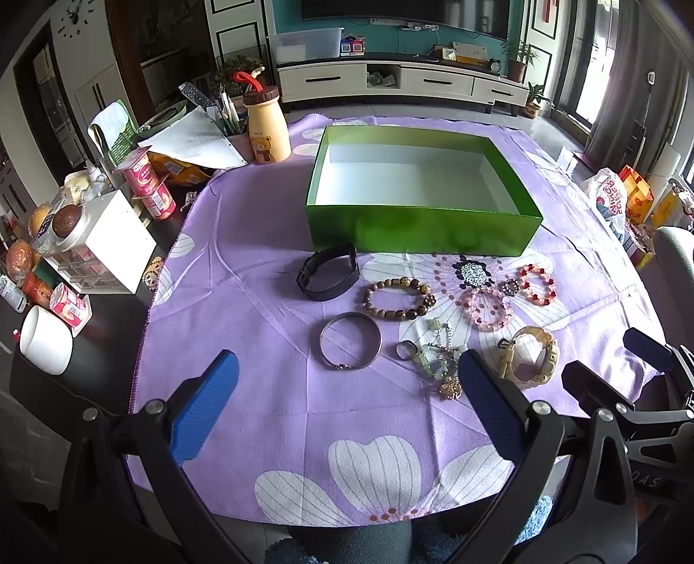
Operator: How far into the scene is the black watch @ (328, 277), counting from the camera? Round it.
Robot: roughly 30 cm
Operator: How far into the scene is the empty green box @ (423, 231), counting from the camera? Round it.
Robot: roughly 28 cm
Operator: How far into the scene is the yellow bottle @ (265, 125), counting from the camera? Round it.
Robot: roughly 39 cm
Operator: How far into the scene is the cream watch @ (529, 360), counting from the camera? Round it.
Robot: roughly 23 cm
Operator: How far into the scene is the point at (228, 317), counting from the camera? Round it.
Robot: roughly 27 cm
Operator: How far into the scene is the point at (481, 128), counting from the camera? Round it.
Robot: roughly 55 cm
